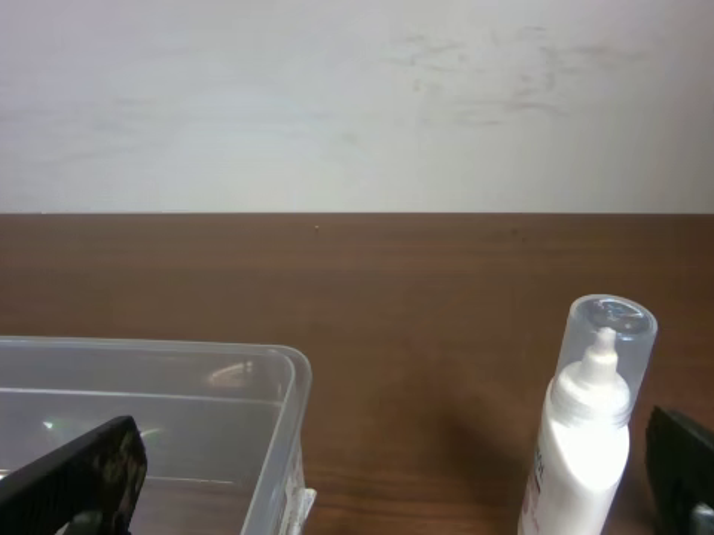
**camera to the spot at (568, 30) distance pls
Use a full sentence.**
Along the camera's viewing axis, the spot at (568, 30) is 52.3 cm out.

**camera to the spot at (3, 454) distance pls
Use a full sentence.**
Along the camera's viewing axis, the spot at (3, 454) is 30.2 cm out.

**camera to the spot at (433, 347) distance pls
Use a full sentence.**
Along the camera's viewing axis, the spot at (433, 347) is 38.6 cm out.

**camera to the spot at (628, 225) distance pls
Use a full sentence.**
Along the camera's viewing axis, the spot at (628, 225) is 57.2 cm out.

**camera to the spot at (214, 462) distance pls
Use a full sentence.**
Along the camera's viewing axis, the spot at (214, 462) is 27.8 cm out.

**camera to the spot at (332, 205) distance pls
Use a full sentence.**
Along the camera's viewing axis, the spot at (332, 205) is 65.2 cm out.

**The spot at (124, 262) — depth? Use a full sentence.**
From the viewpoint of this photo, the spot at (124, 262) is 54.6 cm away.

